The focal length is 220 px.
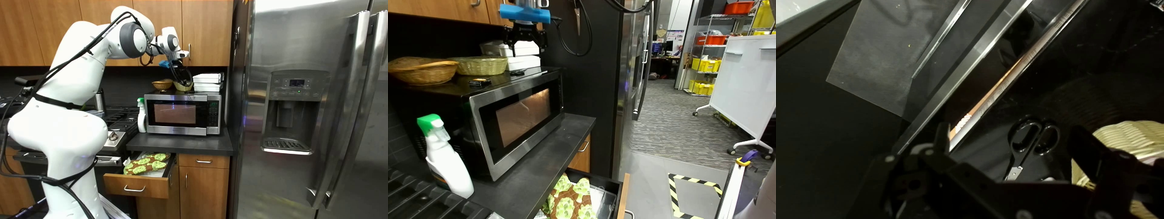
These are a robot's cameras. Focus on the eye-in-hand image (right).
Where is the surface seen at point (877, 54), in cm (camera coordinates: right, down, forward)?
(-21.7, -12.9, 51.9)

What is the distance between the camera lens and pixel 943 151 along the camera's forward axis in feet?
0.403

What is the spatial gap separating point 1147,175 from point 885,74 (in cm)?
54.6

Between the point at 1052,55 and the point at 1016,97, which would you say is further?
the point at 1016,97

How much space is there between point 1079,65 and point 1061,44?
3.1cm

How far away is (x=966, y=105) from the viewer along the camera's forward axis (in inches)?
9.18

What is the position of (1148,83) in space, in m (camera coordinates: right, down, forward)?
(0.185, -0.027, 0.231)

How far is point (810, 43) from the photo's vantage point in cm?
62.1

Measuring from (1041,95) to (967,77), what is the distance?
0.263 ft

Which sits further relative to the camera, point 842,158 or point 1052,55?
point 842,158

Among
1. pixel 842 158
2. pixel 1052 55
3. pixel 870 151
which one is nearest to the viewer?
pixel 1052 55

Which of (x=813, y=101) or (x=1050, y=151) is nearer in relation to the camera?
(x=1050, y=151)

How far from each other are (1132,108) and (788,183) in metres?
0.496

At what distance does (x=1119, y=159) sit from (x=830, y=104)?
1.838ft

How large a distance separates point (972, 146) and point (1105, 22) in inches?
7.15

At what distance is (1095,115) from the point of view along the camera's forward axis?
25.3 centimetres

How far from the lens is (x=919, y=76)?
1.418 ft

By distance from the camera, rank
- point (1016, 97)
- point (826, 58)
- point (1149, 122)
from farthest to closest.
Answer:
point (826, 58), point (1149, 122), point (1016, 97)

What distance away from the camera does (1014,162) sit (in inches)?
10.96

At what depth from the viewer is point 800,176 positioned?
371mm

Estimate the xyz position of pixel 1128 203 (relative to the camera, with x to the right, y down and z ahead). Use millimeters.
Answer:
(54, 32, 76)

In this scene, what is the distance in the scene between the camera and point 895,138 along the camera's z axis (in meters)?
0.557

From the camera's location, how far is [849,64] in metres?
0.528
